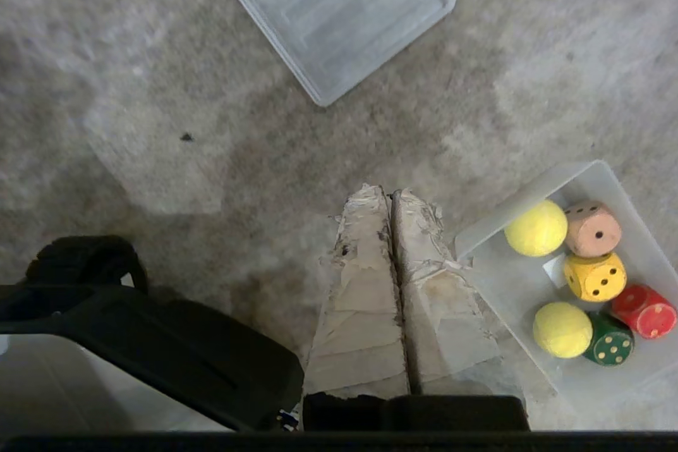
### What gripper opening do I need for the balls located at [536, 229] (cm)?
The balls located at [536, 229]: about 6.2 centimeters.

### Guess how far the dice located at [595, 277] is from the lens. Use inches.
I'd estimate 17.4 inches.

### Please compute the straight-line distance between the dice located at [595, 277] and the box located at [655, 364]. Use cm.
Close to 13.3 centimeters.

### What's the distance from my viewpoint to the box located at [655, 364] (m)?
The depth is 0.460 meters.

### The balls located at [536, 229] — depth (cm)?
That's 42.4 centimeters.

